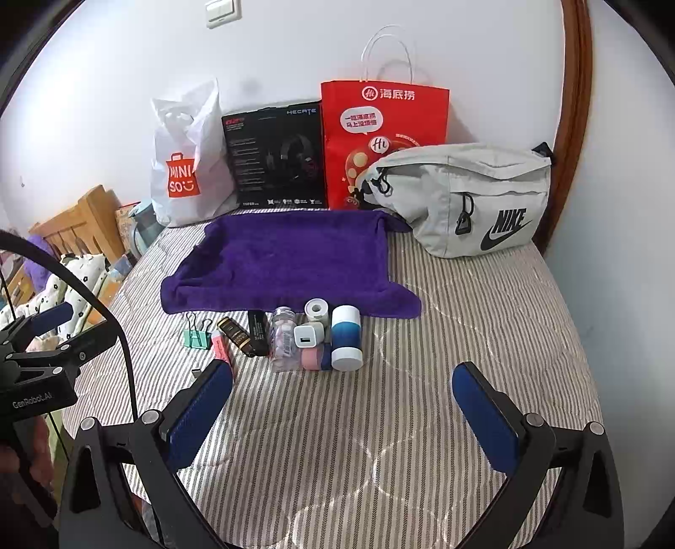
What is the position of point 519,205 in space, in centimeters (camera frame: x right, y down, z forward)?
(31.5, -14.4, 36.8)

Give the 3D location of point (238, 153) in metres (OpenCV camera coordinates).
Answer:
(-0.221, -0.282, 0.464)

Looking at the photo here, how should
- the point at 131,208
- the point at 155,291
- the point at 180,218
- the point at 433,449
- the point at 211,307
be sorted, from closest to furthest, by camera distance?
the point at 433,449, the point at 211,307, the point at 155,291, the point at 180,218, the point at 131,208

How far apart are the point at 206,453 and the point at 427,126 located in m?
0.593

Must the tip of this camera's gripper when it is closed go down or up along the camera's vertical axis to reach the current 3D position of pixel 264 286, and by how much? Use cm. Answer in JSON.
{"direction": "up", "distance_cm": 3.7}

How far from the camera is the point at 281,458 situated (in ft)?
0.737

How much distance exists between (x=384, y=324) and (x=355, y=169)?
0.297 meters

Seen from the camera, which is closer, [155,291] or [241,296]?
[241,296]

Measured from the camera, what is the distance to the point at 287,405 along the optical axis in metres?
0.268

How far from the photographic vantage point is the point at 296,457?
0.742ft

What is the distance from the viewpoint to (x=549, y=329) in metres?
0.312

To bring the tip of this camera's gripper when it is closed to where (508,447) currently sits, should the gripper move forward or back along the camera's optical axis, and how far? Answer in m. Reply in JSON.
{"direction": "back", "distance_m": 0.074}

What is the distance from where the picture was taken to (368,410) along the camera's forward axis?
10.31 inches

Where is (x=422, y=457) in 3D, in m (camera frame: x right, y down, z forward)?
(0.084, 0.178, 0.220)

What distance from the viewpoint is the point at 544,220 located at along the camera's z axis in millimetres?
536

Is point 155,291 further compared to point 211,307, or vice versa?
point 155,291

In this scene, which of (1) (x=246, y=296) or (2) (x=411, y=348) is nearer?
(2) (x=411, y=348)

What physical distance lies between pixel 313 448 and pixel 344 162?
0.458 metres

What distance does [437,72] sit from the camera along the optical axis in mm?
371

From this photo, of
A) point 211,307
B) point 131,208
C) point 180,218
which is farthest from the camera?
point 131,208

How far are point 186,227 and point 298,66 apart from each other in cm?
45.5

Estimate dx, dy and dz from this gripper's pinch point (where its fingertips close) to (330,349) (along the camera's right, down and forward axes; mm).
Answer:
(-15, 36, 170)

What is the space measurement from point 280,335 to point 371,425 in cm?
14.6

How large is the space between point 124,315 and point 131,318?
0.090 feet

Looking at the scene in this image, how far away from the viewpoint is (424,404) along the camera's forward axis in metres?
0.261

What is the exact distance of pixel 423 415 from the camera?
0.252m

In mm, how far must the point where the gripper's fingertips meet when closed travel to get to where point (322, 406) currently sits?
170
